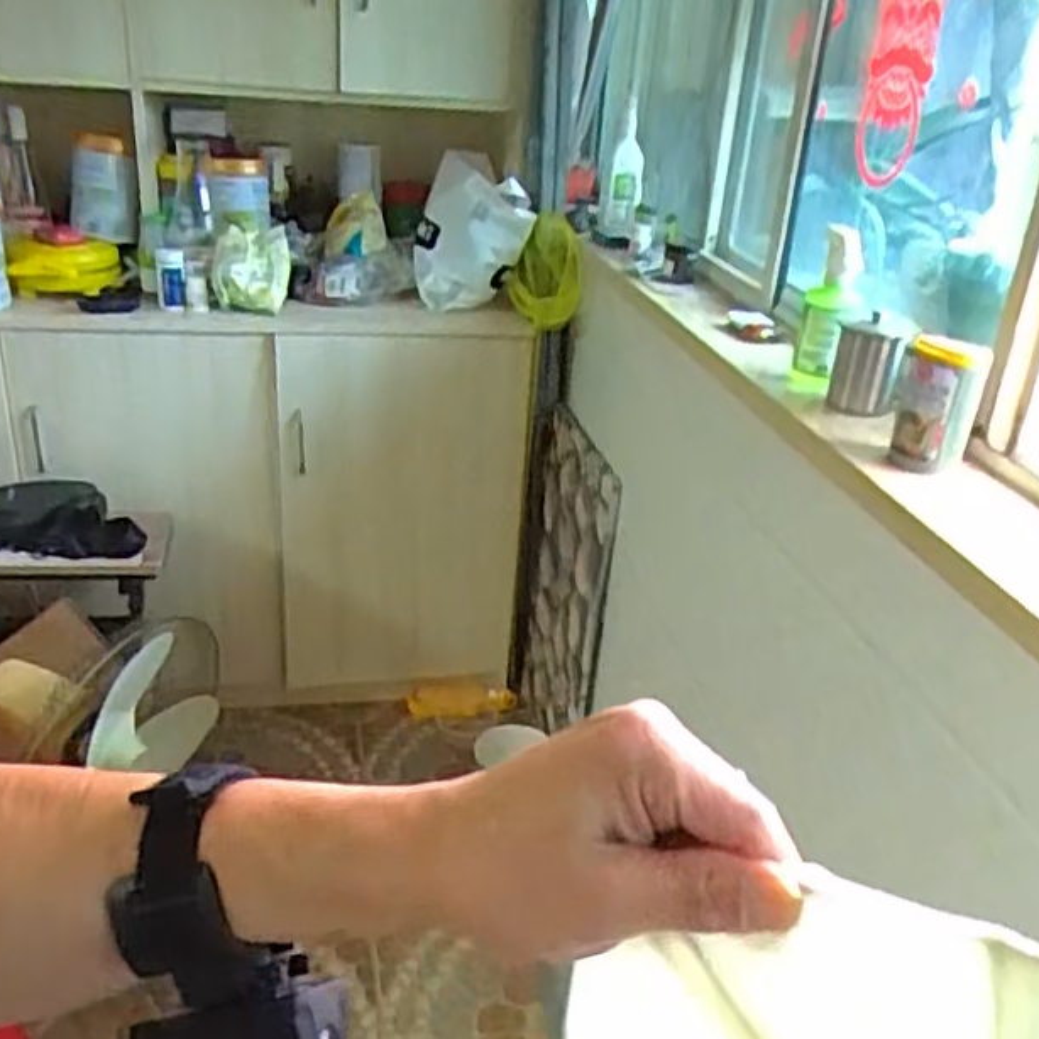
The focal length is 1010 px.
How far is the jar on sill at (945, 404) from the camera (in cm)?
96.5
